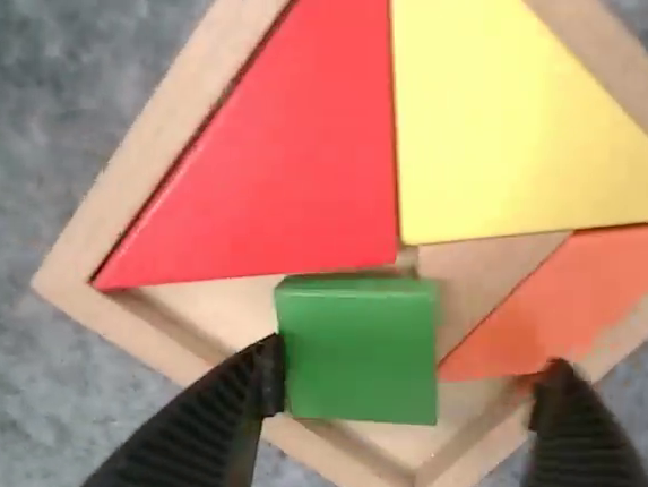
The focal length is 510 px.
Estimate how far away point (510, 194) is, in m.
0.118
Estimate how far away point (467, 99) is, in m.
0.112
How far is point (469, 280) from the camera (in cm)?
12.9
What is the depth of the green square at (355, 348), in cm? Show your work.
True span ≈ 3.9 cm
Endpoints: (354, 419), (358, 274)
Apparent span = √((358 - 354)² + (419 - 274)²) = 145 px
Depth = focal length · true span / apparent span = 510 · 3.9 / 145 = 13.7 cm
